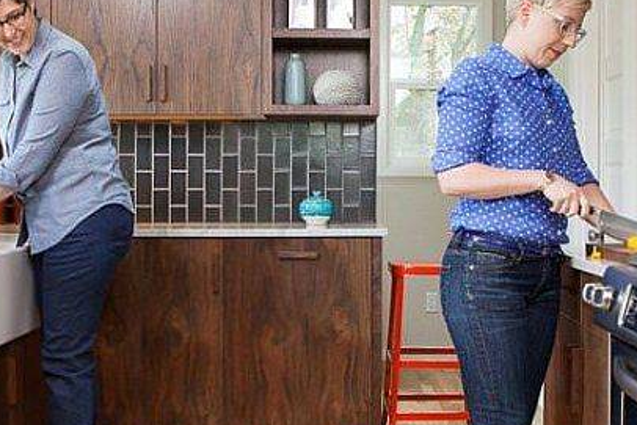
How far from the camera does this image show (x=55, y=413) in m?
3.21

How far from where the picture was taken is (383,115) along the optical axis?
638 cm

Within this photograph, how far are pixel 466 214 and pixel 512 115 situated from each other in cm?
22

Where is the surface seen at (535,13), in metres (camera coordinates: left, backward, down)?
(-0.45, -2.26, -0.41)

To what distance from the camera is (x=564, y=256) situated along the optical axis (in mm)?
2501

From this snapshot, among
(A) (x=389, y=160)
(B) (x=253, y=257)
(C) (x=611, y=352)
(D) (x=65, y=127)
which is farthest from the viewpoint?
(A) (x=389, y=160)

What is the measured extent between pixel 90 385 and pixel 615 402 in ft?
5.53

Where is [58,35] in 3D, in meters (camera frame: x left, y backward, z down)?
(0.75, -3.21, -0.52)

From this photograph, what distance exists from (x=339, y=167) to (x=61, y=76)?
5.94ft

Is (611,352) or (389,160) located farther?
(389,160)

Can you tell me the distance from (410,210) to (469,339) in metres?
4.16

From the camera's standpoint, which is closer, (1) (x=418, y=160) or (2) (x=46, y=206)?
(2) (x=46, y=206)

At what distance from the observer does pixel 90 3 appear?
4414 millimetres

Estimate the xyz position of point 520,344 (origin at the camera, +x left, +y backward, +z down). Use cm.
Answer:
(-41, -226, 27)

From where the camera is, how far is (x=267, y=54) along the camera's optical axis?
440cm

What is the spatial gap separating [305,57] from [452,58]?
1984 mm

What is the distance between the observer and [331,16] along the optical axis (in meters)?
4.51

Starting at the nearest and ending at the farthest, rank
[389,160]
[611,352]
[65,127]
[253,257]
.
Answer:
[611,352]
[65,127]
[253,257]
[389,160]

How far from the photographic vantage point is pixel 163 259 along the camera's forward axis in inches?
161

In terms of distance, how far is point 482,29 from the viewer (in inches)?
254

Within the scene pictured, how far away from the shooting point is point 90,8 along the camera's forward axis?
174 inches

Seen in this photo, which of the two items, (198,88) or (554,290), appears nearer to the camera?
(554,290)

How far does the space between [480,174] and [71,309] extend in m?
1.47
